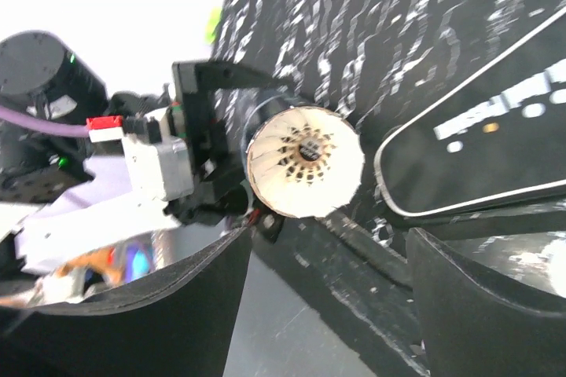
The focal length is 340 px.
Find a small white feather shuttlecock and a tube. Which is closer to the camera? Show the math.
Small white feather shuttlecock: at (304, 166), depth ~ 19.5 cm
Tube: at (54, 129), depth ~ 24.9 cm
Compare the depths: 19.5 < 24.9
Answer: small white feather shuttlecock
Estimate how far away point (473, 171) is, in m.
0.340
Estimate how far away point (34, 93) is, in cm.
23.8
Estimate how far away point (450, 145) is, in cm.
35.6
